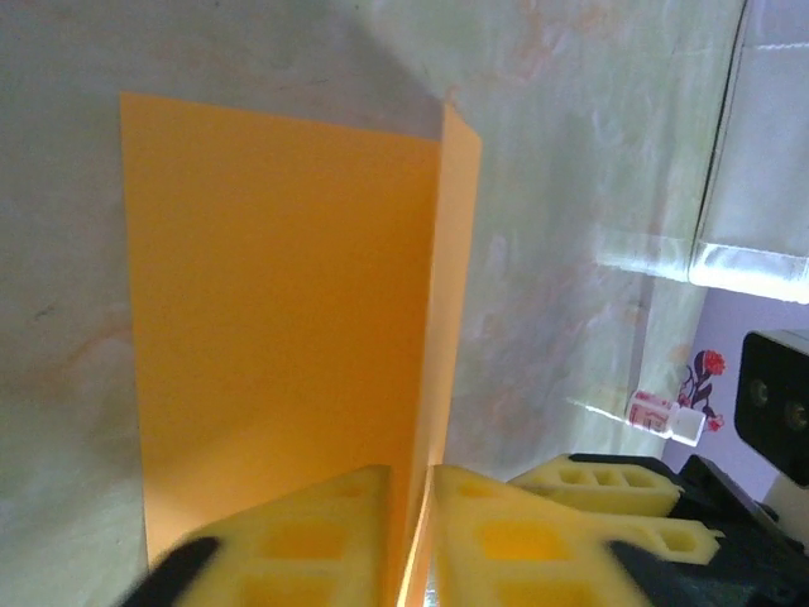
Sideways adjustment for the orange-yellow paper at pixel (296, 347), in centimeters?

left 2.5

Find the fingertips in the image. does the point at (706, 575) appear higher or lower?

lower

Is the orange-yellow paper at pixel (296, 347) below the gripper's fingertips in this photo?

no

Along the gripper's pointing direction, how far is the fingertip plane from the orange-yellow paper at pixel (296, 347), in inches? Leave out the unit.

0.8

